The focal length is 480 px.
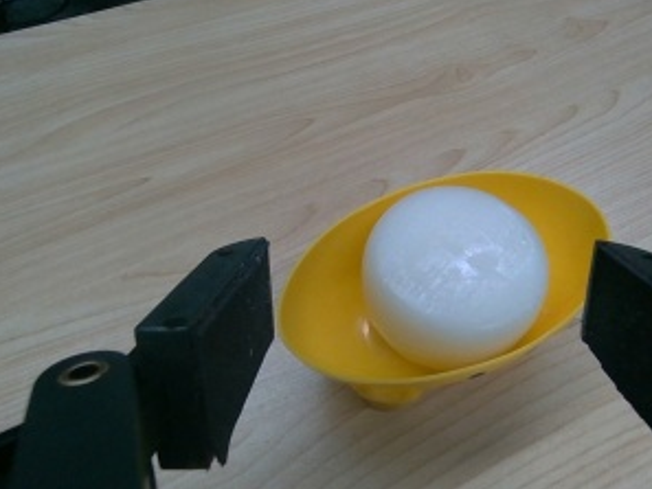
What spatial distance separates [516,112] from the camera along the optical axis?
0.280 meters

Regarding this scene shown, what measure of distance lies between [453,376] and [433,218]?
2.16 inches

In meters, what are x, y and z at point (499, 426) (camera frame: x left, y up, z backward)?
(-0.071, -0.074, -0.187)

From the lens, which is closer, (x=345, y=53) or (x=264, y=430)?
(x=264, y=430)

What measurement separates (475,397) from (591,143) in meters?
0.170

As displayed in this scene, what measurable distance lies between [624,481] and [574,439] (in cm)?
2.3

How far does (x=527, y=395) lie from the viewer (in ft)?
0.629

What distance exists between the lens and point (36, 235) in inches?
10.23

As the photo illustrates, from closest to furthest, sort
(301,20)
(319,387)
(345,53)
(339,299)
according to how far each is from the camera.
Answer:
(339,299) < (319,387) < (345,53) < (301,20)

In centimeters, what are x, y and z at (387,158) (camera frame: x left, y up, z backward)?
(-3.6, 4.9, -26.9)

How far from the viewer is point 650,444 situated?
176 millimetres

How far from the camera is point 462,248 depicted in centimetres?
15.8

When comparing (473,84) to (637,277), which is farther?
(473,84)

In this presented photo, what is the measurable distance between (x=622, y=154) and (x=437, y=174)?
4.30 inches

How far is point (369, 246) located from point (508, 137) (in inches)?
5.96

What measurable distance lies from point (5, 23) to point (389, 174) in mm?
1725

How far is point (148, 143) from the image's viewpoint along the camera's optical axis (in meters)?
0.290

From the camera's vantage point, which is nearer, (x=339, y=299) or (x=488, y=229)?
(x=488, y=229)

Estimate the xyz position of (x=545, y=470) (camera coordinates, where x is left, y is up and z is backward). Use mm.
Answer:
(-86, -88, -176)

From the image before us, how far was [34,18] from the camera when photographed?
154.1 centimetres

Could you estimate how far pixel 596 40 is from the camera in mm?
312

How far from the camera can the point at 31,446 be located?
56 mm

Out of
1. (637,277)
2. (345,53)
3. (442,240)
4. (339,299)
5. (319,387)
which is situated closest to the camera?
(637,277)
